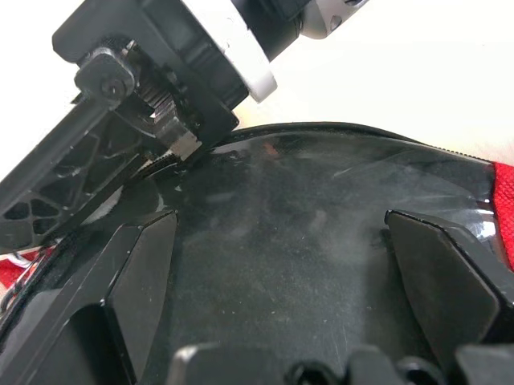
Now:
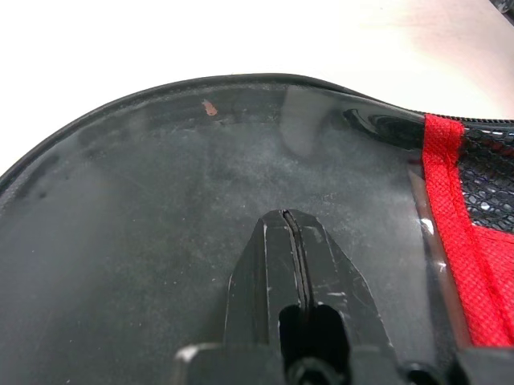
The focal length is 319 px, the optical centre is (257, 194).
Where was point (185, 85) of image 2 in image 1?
[288, 132]
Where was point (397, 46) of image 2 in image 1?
[502, 93]
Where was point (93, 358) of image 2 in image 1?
out of view
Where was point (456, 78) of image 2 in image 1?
out of view
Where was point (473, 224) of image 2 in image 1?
out of view
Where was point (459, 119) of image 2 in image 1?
out of view
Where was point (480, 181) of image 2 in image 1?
out of view
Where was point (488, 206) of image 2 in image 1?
out of view
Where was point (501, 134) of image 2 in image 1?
out of view
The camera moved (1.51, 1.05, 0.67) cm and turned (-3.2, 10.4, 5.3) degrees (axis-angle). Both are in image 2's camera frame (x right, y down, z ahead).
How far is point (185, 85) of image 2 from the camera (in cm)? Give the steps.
In image 1: (288, 132)
Lens distortion: small
Without the rotation = (288, 132) rotated by (3.2, -10.4, -5.3) degrees = (223, 113)
Shift in x = 223 − 185 = 38 px
Pixels from centre = 223 − 257 = -34 px
Depth = (focal length × move right − pixels from centre × move ahead) ÷ shift = (319 × 1.51 − (-34) × 0.67) ÷ 38 = (481.69 − (-22.78)) ÷ 38 = 504.47 ÷ 38 = 13.3 cm
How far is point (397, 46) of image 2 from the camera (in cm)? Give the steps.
In image 1: (502, 93)
Lens distortion: small
Without the rotation = (502, 93) rotated by (3.2, -10.4, -5.3) degrees = (414, 67)
Shift in y = 67 − 46 = 21 px
Pixels from centre = 67 − 194 = -127 px
Depth = (focal length × move down − pixels from centre × move ahead) ÷ shift = (319 × 1.05 − (-127) × 0.67) ÷ 21 = (334.95 − (-85.09)) ÷ 21 = 420.04 ÷ 21 = 20.0 cm
